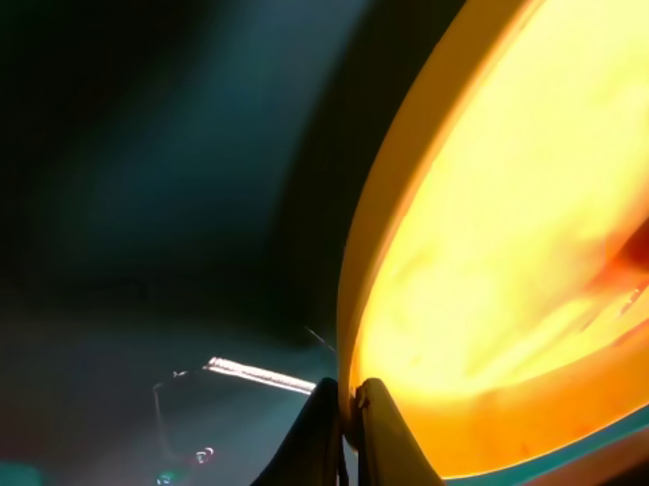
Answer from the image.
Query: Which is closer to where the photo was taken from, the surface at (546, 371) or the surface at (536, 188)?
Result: The closer one is the surface at (536, 188).
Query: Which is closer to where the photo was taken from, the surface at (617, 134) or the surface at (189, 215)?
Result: The closer one is the surface at (189, 215).
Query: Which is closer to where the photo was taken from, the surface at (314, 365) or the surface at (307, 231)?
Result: The closer one is the surface at (307, 231).
